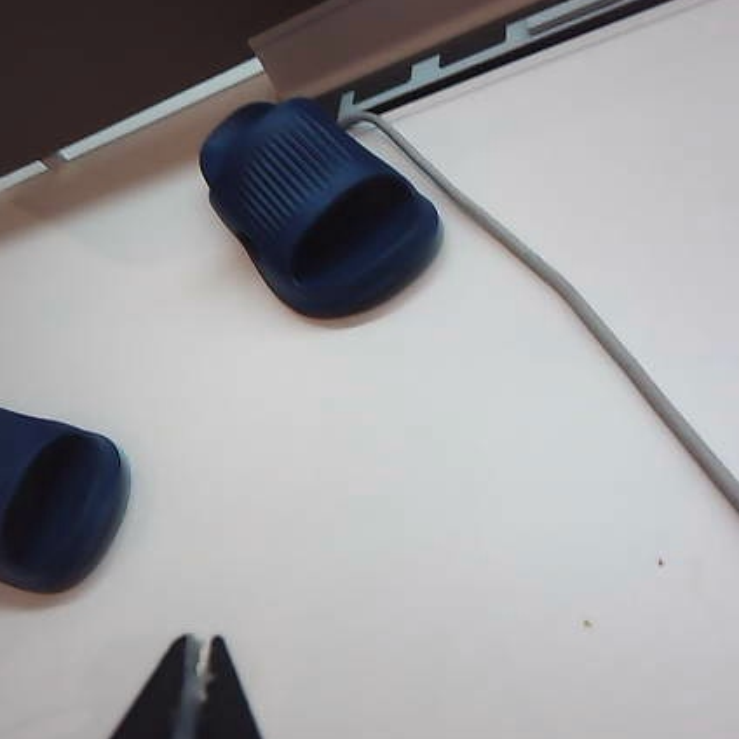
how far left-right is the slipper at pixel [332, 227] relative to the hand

3.7 centimeters to the right.

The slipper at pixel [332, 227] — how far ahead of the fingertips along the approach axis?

41.7 centimeters.

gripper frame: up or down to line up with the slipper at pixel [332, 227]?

Down.

